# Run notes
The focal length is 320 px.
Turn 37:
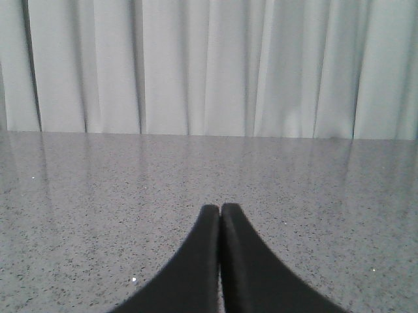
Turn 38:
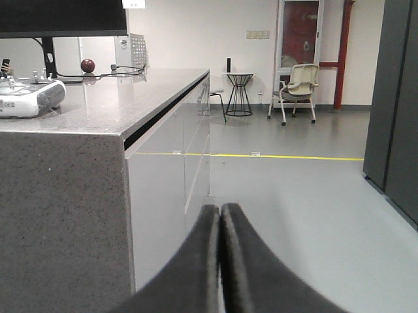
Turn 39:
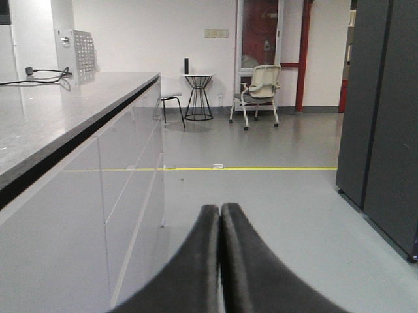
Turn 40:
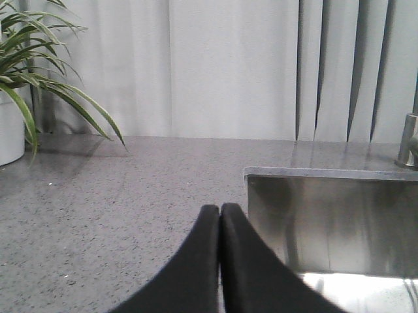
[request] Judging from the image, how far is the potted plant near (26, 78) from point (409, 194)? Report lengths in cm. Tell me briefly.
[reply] Around 65.7 cm, point to point.
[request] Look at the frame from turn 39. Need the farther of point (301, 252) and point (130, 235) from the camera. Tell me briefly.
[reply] Point (301, 252) is the farther one.
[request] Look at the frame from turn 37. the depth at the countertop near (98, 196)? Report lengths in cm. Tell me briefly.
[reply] I'd estimate 44.4 cm.
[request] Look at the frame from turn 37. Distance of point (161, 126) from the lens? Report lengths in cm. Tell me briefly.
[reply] Point (161, 126) sits about 75.6 cm away.
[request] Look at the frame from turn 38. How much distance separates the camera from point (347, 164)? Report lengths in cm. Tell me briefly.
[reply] About 300.7 cm.
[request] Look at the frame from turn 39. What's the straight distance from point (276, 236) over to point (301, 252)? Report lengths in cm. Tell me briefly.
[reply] My estimate is 18.1 cm.
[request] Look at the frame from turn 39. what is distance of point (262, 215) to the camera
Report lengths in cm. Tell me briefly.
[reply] Roughly 205.5 cm from the viewpoint.
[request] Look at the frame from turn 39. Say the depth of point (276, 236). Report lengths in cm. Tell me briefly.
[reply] About 182.5 cm from the camera.
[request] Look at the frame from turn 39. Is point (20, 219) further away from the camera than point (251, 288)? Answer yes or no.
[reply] Yes.
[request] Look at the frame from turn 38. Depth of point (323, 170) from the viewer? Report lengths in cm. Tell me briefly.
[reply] 285.6 cm, roughly.
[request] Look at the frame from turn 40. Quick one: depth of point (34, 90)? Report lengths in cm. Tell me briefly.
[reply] The camera is 72.1 cm from point (34, 90).
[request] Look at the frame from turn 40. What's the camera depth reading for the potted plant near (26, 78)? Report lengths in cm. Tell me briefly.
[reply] It's 52.2 cm away.
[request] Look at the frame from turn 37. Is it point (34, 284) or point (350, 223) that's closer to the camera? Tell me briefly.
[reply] Point (34, 284), it seems.
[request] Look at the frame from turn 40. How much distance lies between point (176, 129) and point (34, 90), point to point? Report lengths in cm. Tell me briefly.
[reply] Around 32.4 cm.
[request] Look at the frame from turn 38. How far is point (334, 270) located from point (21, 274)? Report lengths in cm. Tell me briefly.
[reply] Roughly 140.4 cm.
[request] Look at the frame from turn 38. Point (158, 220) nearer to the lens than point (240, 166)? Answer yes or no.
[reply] Yes.
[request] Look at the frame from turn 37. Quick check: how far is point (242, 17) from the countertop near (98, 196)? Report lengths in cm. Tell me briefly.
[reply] Straight line: 48.4 cm.
